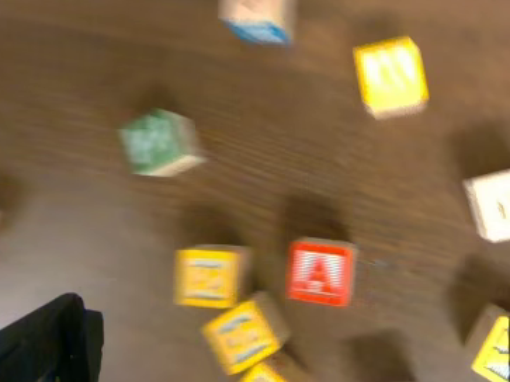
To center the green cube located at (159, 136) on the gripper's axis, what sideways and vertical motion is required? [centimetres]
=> 7.5 cm to the left / 3.3 cm down
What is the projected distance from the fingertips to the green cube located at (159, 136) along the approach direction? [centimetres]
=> 18.4 cm
